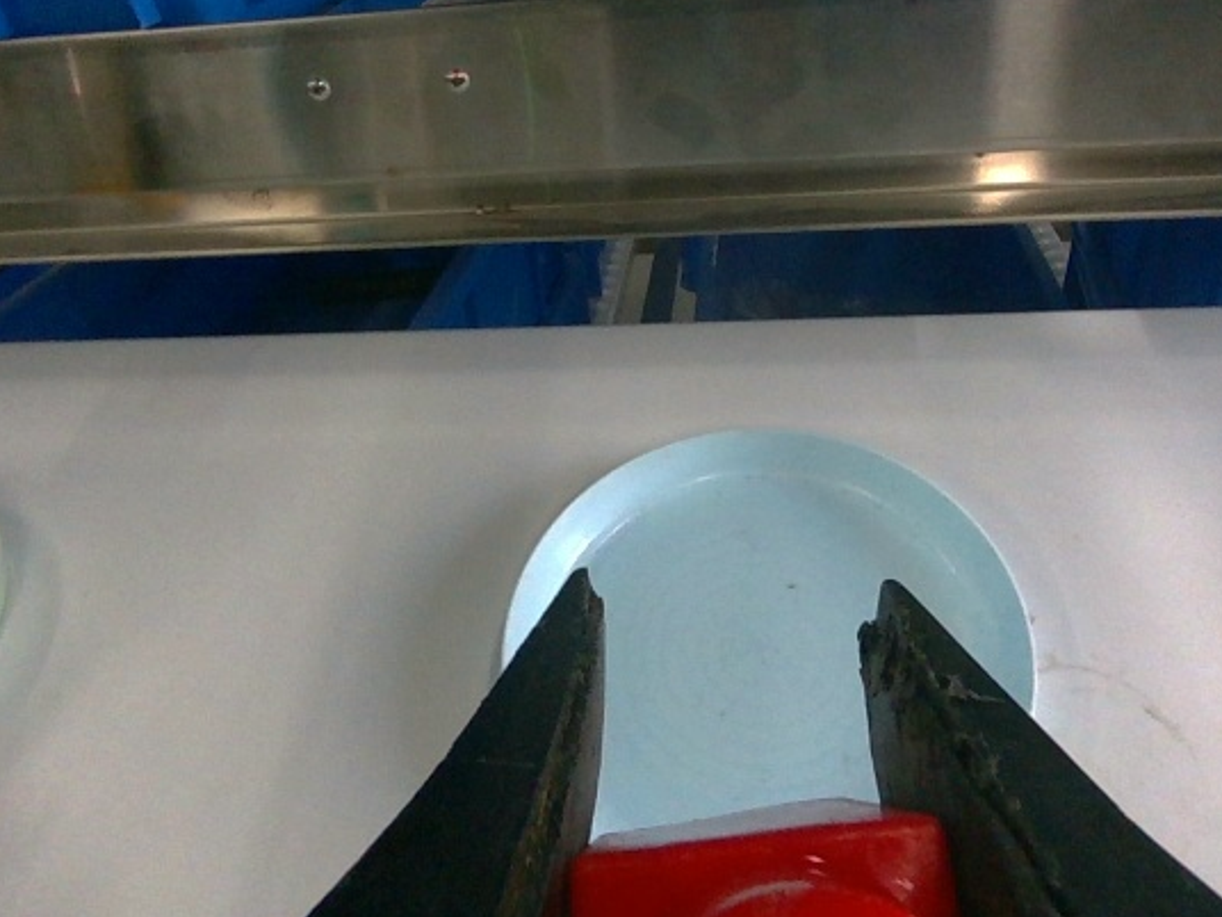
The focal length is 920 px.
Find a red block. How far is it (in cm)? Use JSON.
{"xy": [760, 870], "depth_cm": 6.9}
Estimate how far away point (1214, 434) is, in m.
0.393
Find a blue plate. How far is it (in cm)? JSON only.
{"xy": [783, 562], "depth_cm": 36.4}
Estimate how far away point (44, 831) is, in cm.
31.8
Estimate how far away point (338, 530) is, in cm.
40.3
